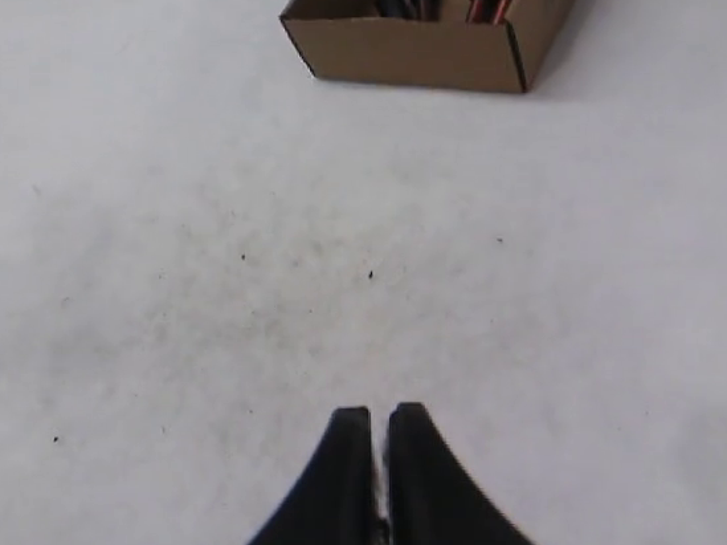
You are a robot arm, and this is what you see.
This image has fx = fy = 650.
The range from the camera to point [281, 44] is 430mm.
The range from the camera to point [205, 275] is 353mm.
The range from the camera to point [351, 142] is 361mm.
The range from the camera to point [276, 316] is 322mm.
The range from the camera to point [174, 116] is 434mm.
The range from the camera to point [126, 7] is 529mm.
